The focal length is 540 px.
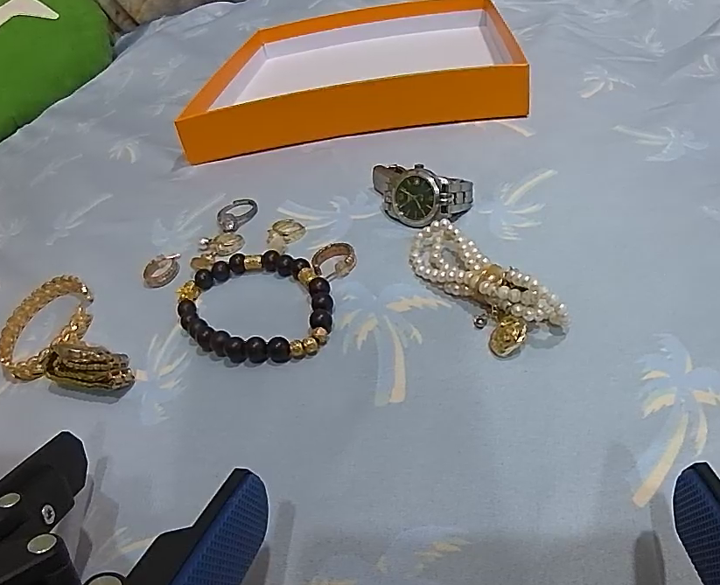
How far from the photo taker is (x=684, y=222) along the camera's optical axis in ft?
0.624

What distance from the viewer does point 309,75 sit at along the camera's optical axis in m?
0.403

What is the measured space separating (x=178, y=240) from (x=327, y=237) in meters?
0.081

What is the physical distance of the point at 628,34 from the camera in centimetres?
37.4

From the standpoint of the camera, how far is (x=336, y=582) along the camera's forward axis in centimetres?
12.0

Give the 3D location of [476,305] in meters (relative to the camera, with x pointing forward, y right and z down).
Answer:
(0.181, 0.039, 0.004)

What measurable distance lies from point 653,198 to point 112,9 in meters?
0.778

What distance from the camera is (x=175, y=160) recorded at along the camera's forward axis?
0.335m

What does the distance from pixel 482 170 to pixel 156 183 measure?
0.649 feet

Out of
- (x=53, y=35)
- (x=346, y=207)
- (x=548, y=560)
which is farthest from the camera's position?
(x=53, y=35)

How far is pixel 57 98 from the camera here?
592 mm

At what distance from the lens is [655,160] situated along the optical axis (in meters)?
0.226

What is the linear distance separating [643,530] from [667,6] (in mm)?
476

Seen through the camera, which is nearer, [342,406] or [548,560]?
[548,560]

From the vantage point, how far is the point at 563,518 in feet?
0.389

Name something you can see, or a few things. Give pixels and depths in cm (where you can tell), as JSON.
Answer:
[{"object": "pearl strand", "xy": [491, 290]}, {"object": "steel watch", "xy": [421, 194], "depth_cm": 21.8}]

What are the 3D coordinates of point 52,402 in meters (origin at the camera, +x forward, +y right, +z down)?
(0.193, -0.129, 0.041)

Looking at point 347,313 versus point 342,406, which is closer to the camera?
point 342,406
